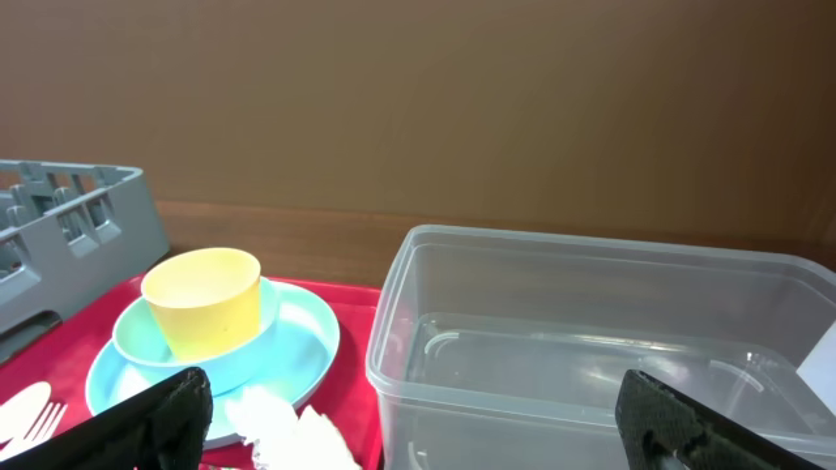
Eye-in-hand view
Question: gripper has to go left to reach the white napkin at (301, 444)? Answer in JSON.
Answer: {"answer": true}

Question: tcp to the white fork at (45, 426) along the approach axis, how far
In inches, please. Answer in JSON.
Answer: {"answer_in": 5.3}

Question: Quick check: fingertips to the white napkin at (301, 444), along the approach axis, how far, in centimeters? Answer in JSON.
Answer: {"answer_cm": 10.2}

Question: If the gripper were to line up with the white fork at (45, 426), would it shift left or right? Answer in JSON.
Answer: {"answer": "left"}

